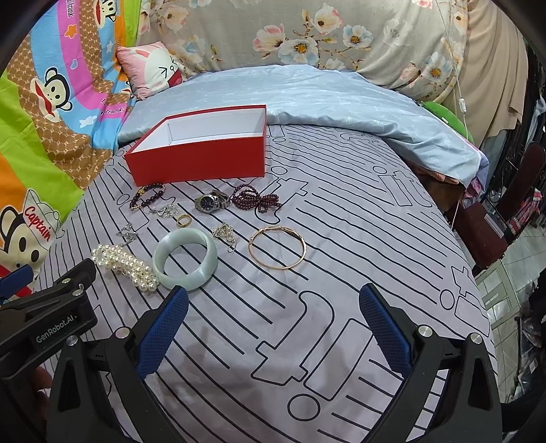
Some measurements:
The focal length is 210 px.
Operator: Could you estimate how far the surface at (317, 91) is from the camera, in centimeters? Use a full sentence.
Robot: The estimated depth of the surface at (317, 91) from the camera is 61.1 cm.
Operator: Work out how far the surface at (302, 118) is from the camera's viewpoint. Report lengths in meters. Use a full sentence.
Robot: Looking through the camera, the surface at (302, 118) is about 0.437 m away.
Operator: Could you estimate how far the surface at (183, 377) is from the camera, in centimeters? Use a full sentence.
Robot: In this image, the depth of the surface at (183, 377) is roughly 13.4 cm.
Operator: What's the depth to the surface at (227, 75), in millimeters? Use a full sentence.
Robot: In this image, the depth of the surface at (227, 75) is roughly 869 mm.
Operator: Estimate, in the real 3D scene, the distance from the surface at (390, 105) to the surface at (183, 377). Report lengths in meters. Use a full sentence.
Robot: The distance separating the surface at (390, 105) and the surface at (183, 377) is roughly 0.932 m.
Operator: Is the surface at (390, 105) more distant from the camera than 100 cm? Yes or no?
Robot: No
